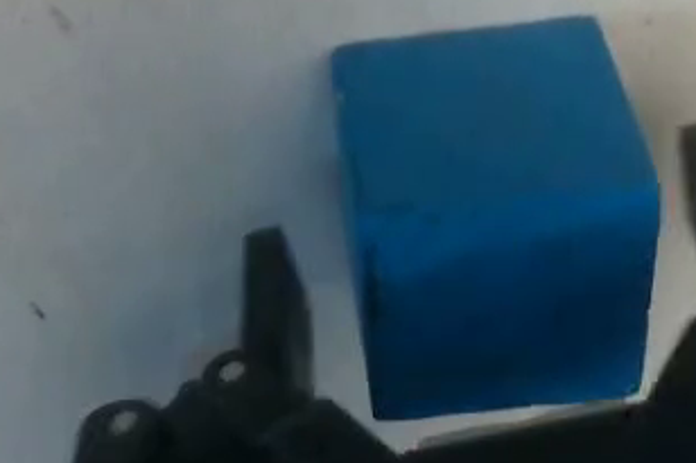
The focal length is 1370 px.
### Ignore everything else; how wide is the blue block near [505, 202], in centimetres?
4.8 cm

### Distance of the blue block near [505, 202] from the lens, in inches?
8.4 in

